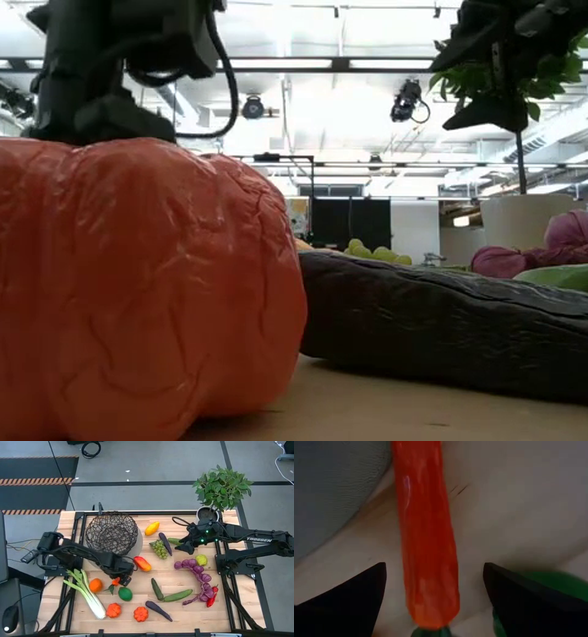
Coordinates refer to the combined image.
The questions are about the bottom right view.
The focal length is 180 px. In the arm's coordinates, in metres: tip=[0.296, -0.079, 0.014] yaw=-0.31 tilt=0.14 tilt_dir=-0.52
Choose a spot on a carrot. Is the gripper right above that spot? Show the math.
Carrot: pixel (428, 544)
Going straight down, the gripper lands at: (437, 571)
Offset right in the image ≈ -0.006 m
Offset up in the image ≈ 0.020 m
Image right, in the arm's axes = (cos(yaw), sin(yaw)) = (cos(-0.31), sin(-0.31)) = (0.952, -0.305)
Image up, in the arm's axes = (-sin(yaw), cos(yaw)) = (0.305, 0.952)
Move = offset right × image right + offset up × image up = -0.006 × (0.952, -0.305) + 0.020 × (0.305, 0.952) = (0.000, 0.021) m
Target = tip + move = (0.296, -0.079) + (0.000, 0.021) = (0.296, -0.058) m
Distance to move = √(0.000² + 0.021²) = 0.021 m
Lined up (within 0.02 m)? 0.021 ≥ 0.02, so no
